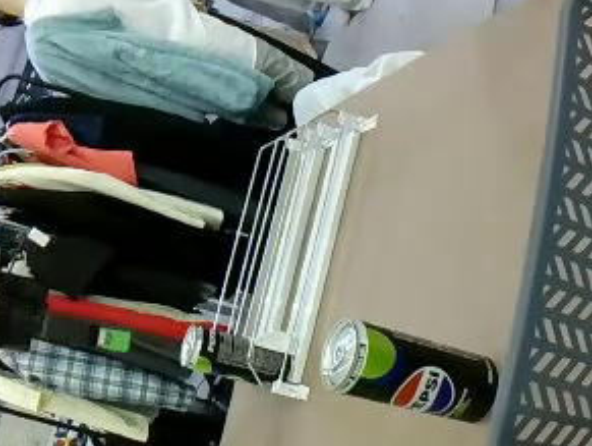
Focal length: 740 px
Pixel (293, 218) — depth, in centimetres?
109.2 centimetres, roughly.
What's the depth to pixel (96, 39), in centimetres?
It's 169.2 centimetres away.
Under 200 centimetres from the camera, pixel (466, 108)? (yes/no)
yes
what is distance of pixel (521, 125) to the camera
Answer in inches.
About 25.4 inches.
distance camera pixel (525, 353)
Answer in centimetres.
Its depth is about 35.7 centimetres.
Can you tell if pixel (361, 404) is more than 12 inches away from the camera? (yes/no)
yes
